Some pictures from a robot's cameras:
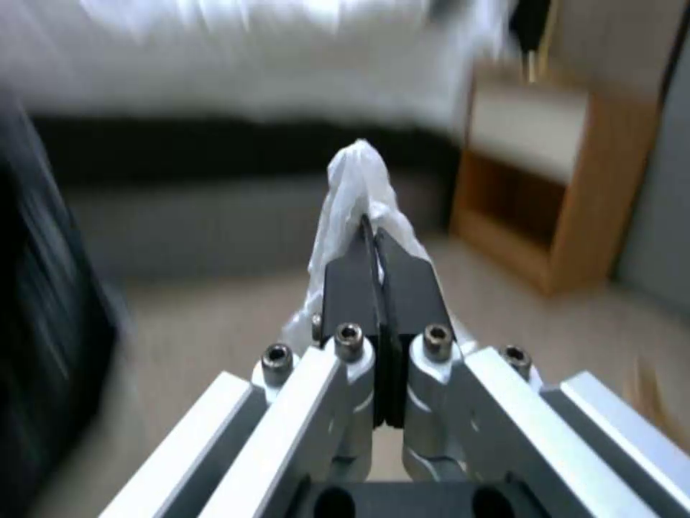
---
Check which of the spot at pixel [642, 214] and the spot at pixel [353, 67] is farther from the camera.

spot at pixel [642, 214]

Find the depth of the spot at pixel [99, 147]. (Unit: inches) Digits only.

25.0

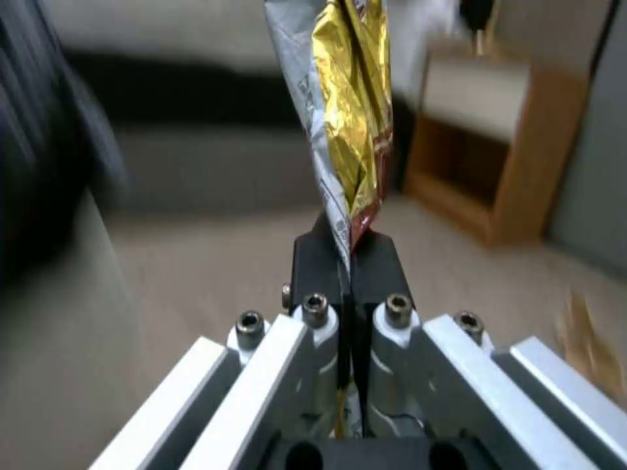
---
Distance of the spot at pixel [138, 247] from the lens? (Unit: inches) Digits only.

24.6

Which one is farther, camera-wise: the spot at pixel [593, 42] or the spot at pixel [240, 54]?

spot at pixel [593, 42]

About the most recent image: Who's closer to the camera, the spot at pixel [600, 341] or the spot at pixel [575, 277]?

spot at pixel [600, 341]

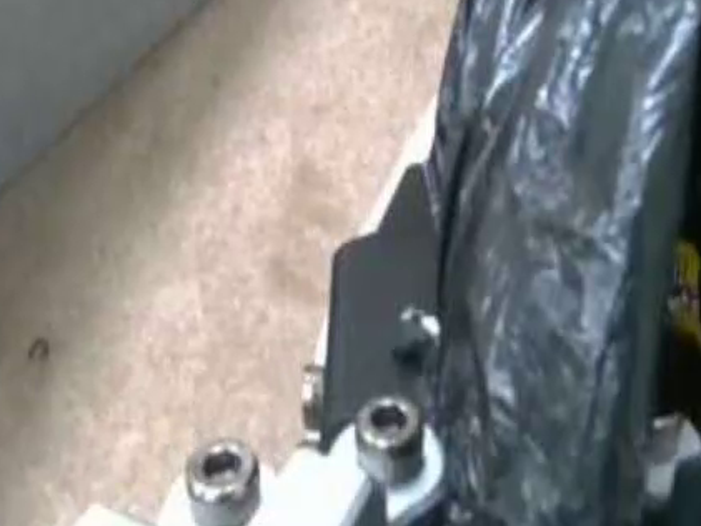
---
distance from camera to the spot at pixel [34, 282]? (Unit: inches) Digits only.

23.6

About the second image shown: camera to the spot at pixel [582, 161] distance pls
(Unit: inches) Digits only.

40.3

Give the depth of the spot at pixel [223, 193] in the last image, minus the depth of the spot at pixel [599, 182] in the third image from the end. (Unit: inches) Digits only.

-10.2

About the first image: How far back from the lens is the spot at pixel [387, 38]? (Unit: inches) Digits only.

33.2

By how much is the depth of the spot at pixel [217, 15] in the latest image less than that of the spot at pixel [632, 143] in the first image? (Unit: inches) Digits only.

6.9

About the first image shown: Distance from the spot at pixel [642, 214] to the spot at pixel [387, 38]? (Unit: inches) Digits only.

33.1

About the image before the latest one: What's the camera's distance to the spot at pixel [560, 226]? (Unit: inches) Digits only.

43.0

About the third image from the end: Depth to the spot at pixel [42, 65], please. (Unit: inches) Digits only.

21.2

